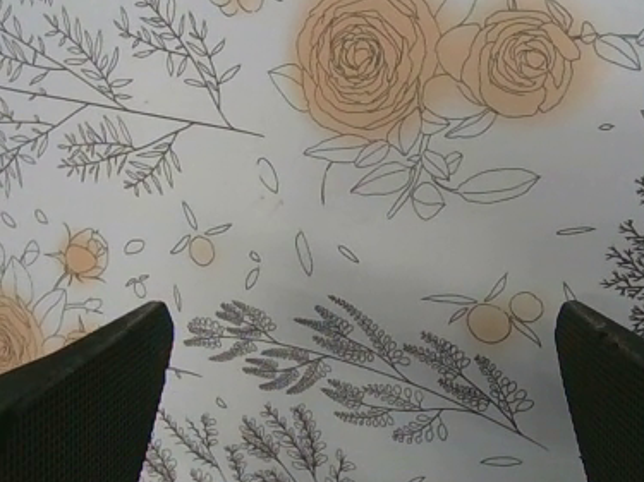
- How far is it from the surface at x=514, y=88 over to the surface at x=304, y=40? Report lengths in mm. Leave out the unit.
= 59
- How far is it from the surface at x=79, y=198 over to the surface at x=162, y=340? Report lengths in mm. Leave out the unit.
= 99
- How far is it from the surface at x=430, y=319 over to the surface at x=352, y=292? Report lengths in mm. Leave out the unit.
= 23
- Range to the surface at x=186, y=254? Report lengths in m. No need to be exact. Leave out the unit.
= 0.21
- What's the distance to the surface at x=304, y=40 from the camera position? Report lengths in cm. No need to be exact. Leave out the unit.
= 18
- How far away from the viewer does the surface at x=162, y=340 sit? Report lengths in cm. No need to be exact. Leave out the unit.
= 15
